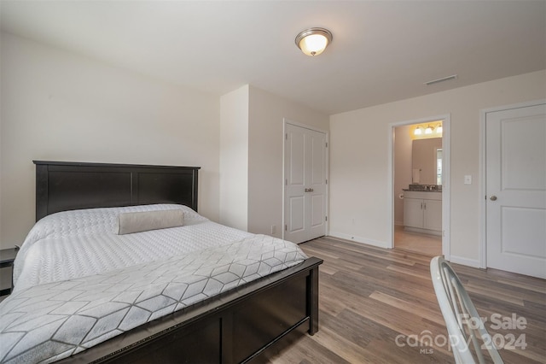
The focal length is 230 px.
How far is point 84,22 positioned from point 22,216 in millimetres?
1792

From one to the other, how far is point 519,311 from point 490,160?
1767 millimetres

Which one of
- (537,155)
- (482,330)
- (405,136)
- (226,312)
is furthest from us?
(405,136)

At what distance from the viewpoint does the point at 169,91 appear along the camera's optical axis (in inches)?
117

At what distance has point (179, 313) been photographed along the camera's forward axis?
1.01 meters

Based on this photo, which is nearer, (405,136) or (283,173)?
(283,173)

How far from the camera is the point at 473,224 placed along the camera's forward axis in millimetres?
2986

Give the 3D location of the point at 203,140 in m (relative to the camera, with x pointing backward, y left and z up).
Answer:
(-3.34, 1.02, 0.61)

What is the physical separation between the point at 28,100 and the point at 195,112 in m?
1.65

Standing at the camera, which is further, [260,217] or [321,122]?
[321,122]

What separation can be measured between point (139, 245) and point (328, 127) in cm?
378

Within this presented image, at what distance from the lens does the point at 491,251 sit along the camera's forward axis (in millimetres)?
2854

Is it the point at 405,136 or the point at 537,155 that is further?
the point at 405,136

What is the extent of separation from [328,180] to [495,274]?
2580 millimetres

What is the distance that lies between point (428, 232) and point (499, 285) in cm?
239

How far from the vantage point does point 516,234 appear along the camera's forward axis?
2713mm

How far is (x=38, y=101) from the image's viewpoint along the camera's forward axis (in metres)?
2.15

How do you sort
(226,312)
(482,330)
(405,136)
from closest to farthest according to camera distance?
(482,330)
(226,312)
(405,136)

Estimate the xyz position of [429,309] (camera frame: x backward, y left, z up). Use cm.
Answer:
(-196, -135, -110)

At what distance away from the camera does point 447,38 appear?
200 cm

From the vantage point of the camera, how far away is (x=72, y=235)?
1.86 m

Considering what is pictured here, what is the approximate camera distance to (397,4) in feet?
5.38

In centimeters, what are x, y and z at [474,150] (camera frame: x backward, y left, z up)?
(-297, -263, 41)
